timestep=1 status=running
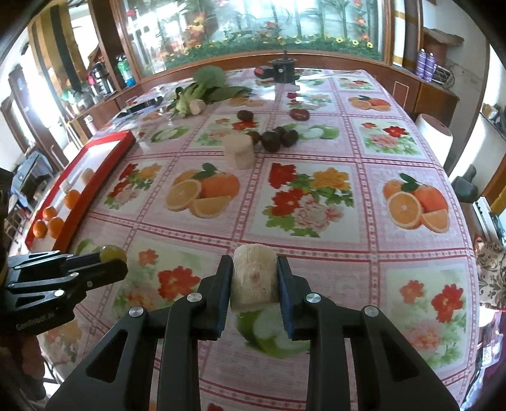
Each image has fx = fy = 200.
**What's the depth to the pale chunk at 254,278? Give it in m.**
Somewhere near 0.097 meters.

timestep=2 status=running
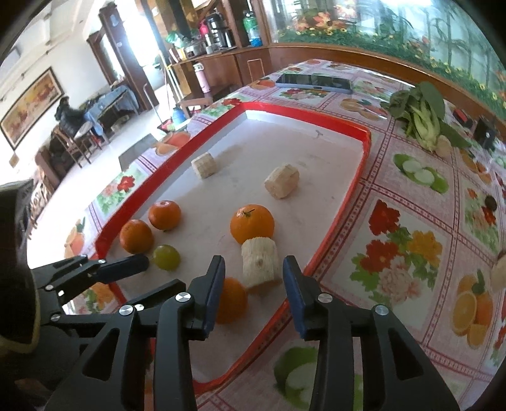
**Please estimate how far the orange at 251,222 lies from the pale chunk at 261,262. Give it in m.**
Around 0.033 meters, point to point.

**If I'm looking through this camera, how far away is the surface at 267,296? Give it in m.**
0.138 meters or so.

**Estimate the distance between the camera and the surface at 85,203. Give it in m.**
Its depth is about 1.674 meters.

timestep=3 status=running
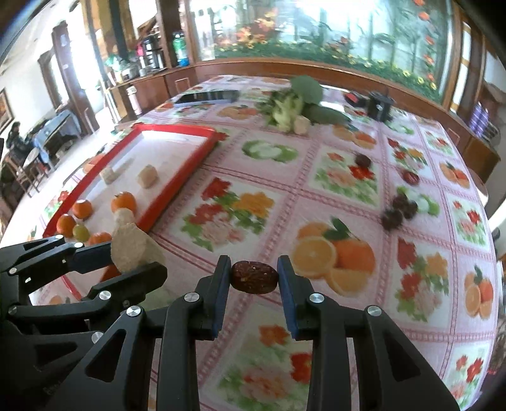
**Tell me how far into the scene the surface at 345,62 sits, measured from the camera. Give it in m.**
0.810 meters from the camera.

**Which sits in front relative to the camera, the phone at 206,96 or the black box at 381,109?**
Looks like the black box.

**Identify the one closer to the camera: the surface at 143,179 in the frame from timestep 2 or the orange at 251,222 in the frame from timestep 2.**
The orange at 251,222 in the frame from timestep 2 is closer to the camera.

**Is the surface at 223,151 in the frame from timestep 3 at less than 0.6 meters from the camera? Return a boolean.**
True

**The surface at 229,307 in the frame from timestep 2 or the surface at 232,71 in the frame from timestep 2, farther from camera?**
The surface at 232,71 in the frame from timestep 2 is the farther one.

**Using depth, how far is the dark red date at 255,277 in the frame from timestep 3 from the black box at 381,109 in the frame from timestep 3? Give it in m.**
Roughly 0.453 meters in a straight line.

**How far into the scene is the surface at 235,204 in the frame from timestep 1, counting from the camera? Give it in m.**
That's 0.195 meters.

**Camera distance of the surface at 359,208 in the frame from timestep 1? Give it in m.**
Estimated at 0.167 meters.

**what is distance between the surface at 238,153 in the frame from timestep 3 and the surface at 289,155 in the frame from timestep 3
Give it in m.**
Around 0.074 meters, point to point.

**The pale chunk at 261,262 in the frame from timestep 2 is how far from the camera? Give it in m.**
0.126 meters, roughly.

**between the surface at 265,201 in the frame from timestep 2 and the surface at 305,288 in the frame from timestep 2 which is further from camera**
It's the surface at 265,201 in the frame from timestep 2.

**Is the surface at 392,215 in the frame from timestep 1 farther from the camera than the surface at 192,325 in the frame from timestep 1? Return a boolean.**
True

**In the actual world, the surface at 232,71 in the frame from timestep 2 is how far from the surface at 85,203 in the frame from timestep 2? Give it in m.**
Roughly 2.106 meters in a straight line.

